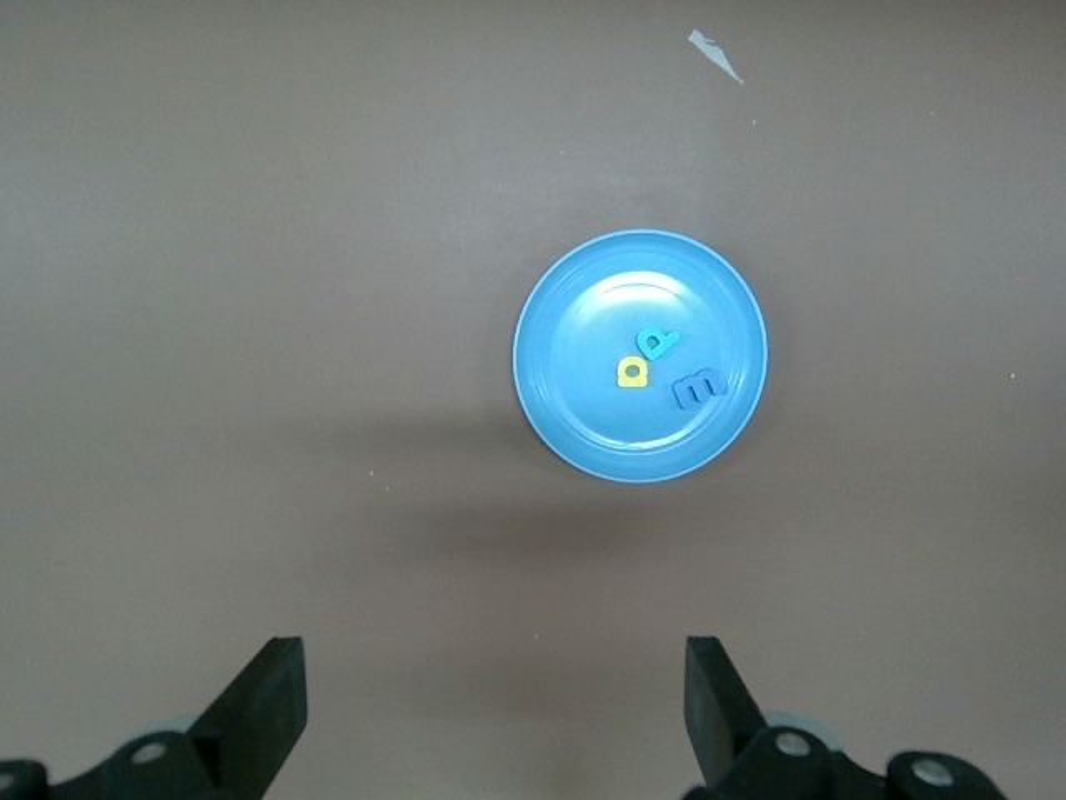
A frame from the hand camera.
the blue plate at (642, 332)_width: 7.8 inches.
